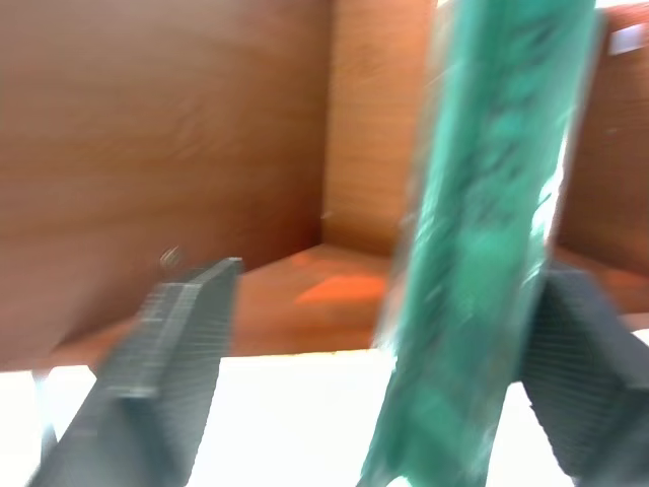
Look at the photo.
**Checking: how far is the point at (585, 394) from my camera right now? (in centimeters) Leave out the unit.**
6.5

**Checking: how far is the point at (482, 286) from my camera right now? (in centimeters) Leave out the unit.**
6.7

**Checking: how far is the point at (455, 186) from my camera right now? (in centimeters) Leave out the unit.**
7.0

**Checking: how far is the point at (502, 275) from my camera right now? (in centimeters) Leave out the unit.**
6.6

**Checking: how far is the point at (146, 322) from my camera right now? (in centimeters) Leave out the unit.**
6.8

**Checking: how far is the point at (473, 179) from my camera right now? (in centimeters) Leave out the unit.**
6.9

